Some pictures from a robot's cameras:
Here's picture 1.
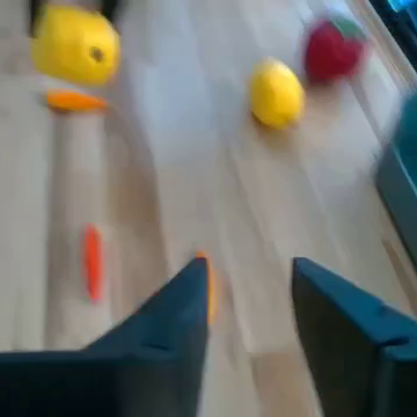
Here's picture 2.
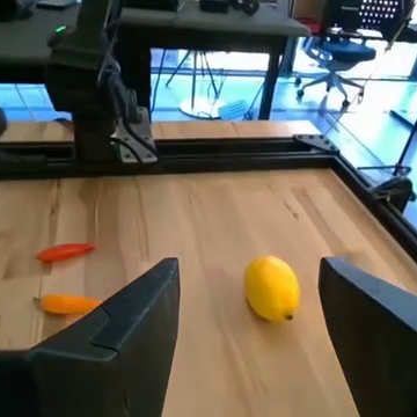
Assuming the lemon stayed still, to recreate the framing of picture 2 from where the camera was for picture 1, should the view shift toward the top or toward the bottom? Toward the top
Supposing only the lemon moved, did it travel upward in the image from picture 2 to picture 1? Yes
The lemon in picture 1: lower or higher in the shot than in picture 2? Higher
